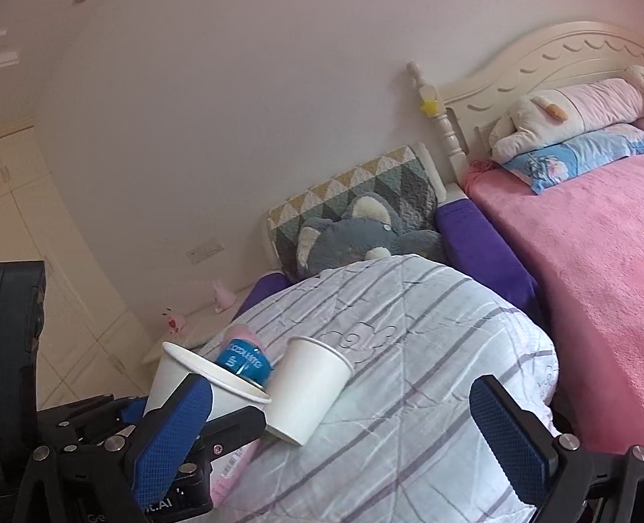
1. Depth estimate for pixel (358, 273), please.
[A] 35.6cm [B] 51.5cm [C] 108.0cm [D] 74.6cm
[B]
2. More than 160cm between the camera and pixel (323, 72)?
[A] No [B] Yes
[A]
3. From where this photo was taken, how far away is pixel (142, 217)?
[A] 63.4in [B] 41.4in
[A]
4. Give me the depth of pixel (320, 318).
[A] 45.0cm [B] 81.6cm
[A]
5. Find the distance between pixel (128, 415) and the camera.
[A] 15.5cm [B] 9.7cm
[A]
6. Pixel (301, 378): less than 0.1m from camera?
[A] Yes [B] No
[B]
